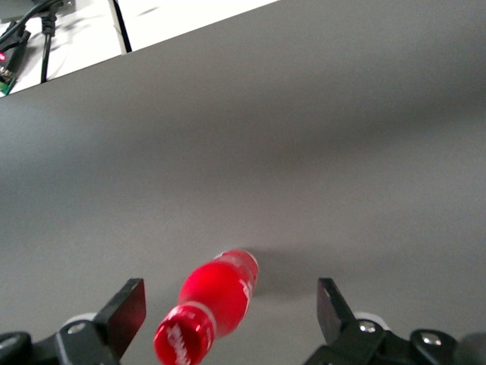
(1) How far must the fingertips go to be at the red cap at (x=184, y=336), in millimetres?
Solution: My estimate: 33 mm.
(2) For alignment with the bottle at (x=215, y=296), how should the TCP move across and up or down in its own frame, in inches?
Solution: Move 0.4 in to the left and 0.9 in down.
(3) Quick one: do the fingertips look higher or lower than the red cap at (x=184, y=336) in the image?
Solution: In the image, the fingertips appear higher than the red cap at (x=184, y=336).
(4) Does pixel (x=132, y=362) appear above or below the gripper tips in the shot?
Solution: Pixel (x=132, y=362) appears below the gripper tips in the shot.
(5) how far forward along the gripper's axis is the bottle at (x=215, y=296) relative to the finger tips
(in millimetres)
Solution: Around 27 mm forward.
